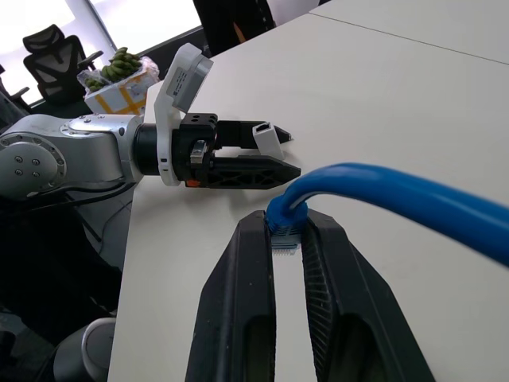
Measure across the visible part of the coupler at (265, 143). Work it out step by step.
True span ≈ 2.0 cm
Edge pixels: (256, 147), (278, 139)
Span in pixels = √((278 − 256)² + (147 − 139)²) = 23 px
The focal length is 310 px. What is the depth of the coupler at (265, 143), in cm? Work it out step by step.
Depth = focal length × true span / span in pixels = 310 × 2.0 / 23 = 27.0 cm
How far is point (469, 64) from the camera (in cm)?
30.5
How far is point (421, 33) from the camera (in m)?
0.396
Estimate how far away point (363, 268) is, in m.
0.067
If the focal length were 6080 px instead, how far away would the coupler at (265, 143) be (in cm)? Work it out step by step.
Depth = focal length × true span / span in pixels = 6080 × 2.0 / 23 = 528.7 cm
